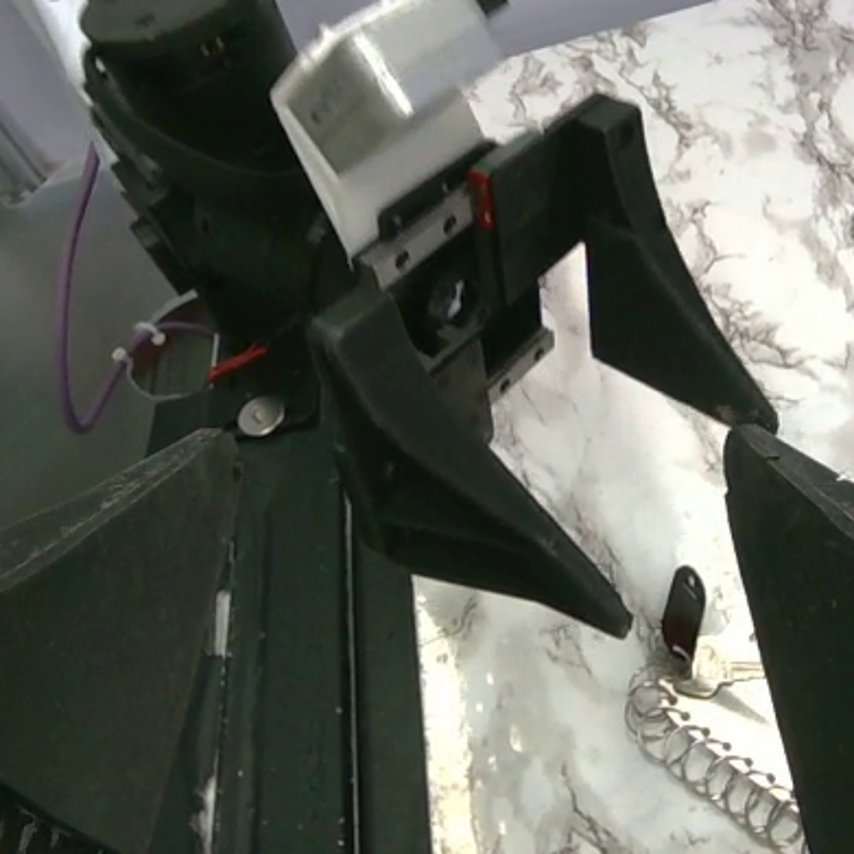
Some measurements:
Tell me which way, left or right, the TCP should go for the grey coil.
right

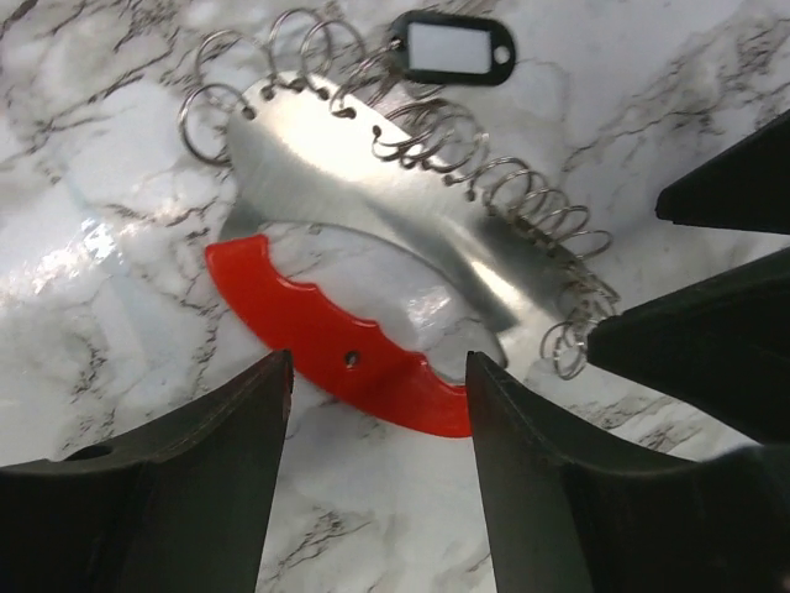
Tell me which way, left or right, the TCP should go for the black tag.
right

